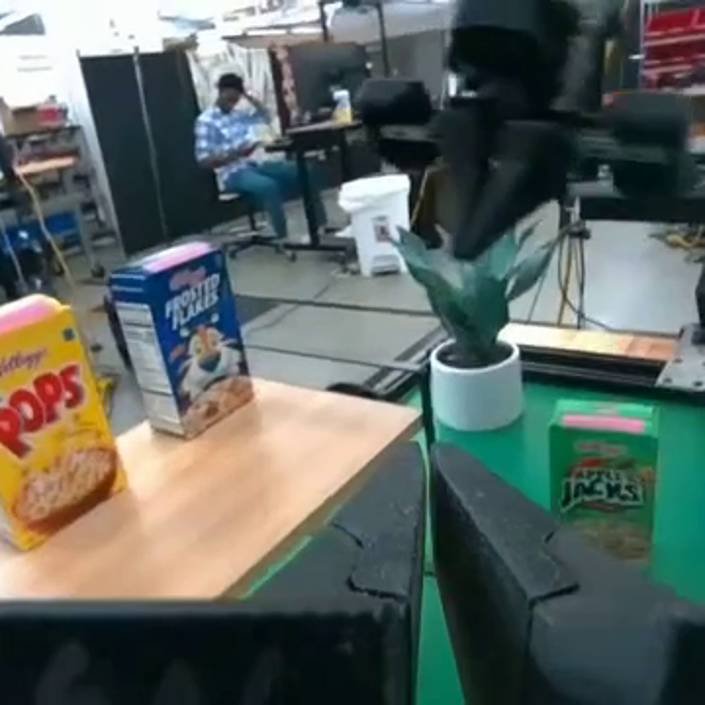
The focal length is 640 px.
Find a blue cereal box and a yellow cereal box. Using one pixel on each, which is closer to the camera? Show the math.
Blue cereal box: at (169, 290), depth ≈ 42.0 cm
Yellow cereal box: at (2, 369), depth ≈ 33.3 cm
Compare the depths: 33.3 < 42.0
Closer: yellow cereal box
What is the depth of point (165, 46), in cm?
553.5
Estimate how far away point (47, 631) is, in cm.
3.5
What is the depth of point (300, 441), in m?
0.427
